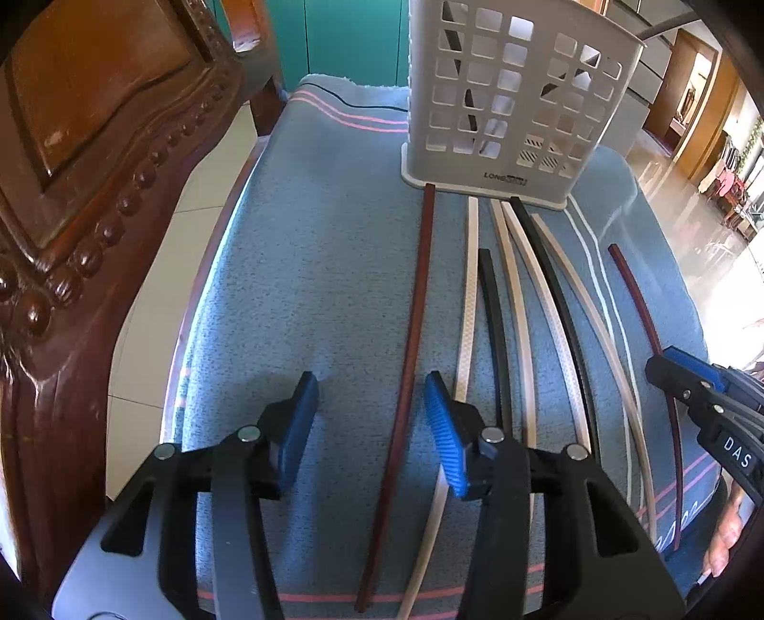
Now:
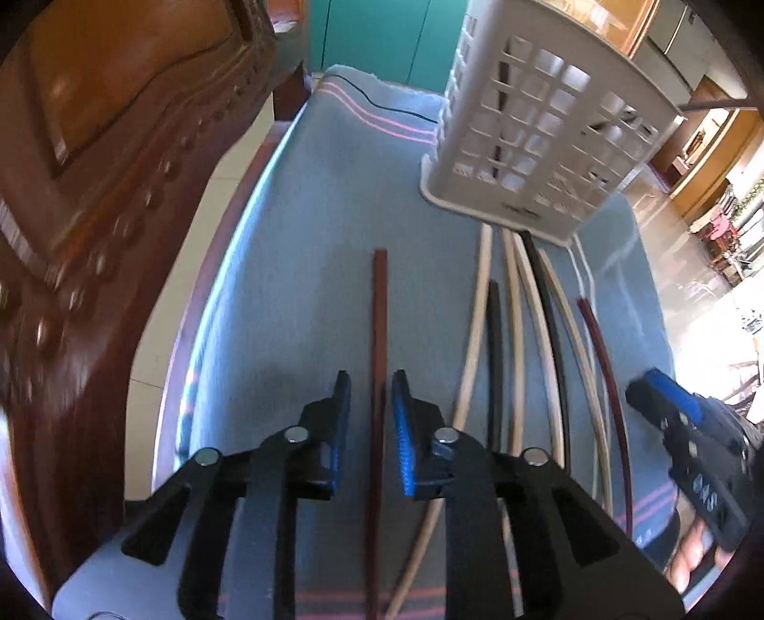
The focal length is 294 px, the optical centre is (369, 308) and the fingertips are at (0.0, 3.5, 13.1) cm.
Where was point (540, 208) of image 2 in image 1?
[524, 171]
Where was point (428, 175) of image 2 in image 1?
[406, 159]
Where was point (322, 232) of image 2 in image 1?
[305, 230]
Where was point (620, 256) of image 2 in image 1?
[621, 212]
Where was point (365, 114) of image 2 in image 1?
[340, 115]
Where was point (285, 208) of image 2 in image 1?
[266, 211]
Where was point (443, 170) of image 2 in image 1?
[417, 149]
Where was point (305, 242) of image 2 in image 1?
[287, 239]
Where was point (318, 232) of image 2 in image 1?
[301, 230]
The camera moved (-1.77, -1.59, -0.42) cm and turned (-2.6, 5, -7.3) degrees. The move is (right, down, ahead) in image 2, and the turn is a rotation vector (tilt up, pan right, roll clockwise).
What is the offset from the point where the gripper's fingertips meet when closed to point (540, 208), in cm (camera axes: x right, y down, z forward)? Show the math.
In image 1: (524, 171)
Lens distortion: large, but it mostly cancels out here
Corrected for the turn = (524, 171) rotated by (2.6, -5, 7.3) degrees = (512, 180)
Parallax in x = 512 - 540 = -28 px
Pixels from centre = 512 - 369 = 143 px
Depth = (focal length × move right - pixels from centre × move ahead) / parallax = (294 × (-1.77) - 143 × (-0.42)) / (-28) = (-520.38 - (-60.06)) / (-28) = -460.32 / (-28) = 16.4 cm
Right of the camera ≈ 11.4 cm
Down from the camera ≈ -6.6 cm
From the fingertips = (right, down, depth) - fingertips = (11.4, -6.6, 16.4) - (0.0, 3.5, 13.1) = (11.4, -10.1, 3.3) cm
Between the fingers? no
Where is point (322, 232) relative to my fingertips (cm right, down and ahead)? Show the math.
In image 1: (305, 230)
Lens distortion: small
Corrected for the turn = (305, 230) rotated by (2.6, -5, 7.3) degrees = (288, 204)
Parallax in x = 288 - 322 = -34 px
Pixels from centre = 288 - 369 = -81 px
Depth = (focal length × move right - pixels from centre × move ahead) / parallax = (294 × (-1.77) - (-81) × (-0.42)) / (-34) = (-520.38 - 34.02) / (-34) = -554.4 / (-34) = 16.3 cm
Right of the camera = (x - centre x) × depth / focal length = (322 - 369) × 16.3 / 294 = -2.6 cm
Down from the camera = (y - centre y) × depth / focal length = (232 - 308) × 16.3 / 294 = -4.2 cm
From the fingertips = (right, down, depth) - fingertips = (-2.6, -4.2, 16.3) - (0.0, 3.5, 13.1) = (-2.6, -7.7, 3.2) cm
Between the fingers? no
